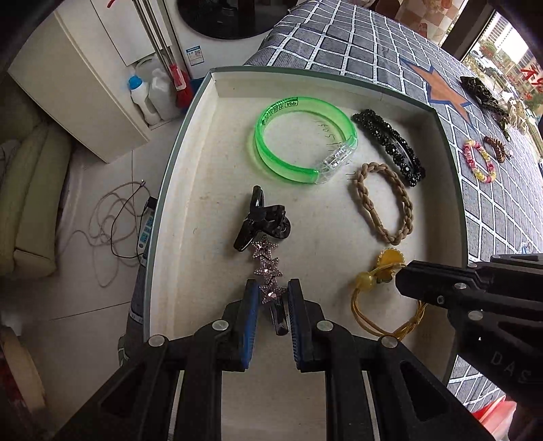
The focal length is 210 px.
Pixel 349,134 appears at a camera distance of 14.4 cm.
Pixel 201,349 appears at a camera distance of 6.4 cm.
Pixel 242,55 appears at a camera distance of 75.1 cm.
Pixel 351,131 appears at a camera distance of 14.0 cm.
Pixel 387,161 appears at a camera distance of 15.0 cm.
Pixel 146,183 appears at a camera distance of 75.0 cm.
